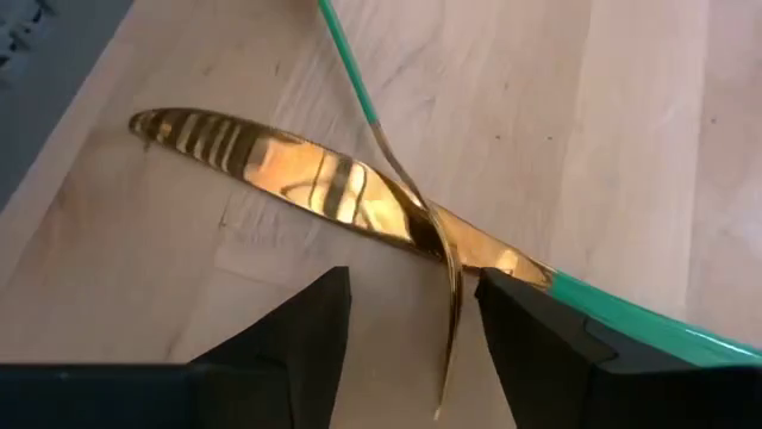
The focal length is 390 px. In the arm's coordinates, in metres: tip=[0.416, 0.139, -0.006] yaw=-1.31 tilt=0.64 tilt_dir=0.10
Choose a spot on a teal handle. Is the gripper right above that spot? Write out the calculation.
Teal handle: at (679, 339)
Where the gripper would land: (419, 286)
Gap right in the picture ≈ 0.070 m
Gap up in the picture ≈ -0.014 m
Picture right, in the arm's axes = (cos(yaw), sin(yaw)) = (cos(-1.31), sin(-1.31)) = (0.258, -0.966)
Picture up, in the arm's axes = (-sin(yaw), cos(yaw)) = (0.966, 0.258)
Move = gap right * picture right + gap up * picture up = 0.070 * (0.258, -0.966) + (-0.014) * (0.966, 0.258) = (0.005, -0.071) m
Goal = tip + move = (0.416, 0.139) + (0.005, -0.071) = (0.421, 0.068) m
Length of the move = sqrt(0.005^2 + (-0.071)^2) = 0.071 m
Lined up (within 0.02 m)? 0.071 >= 0.02, so no
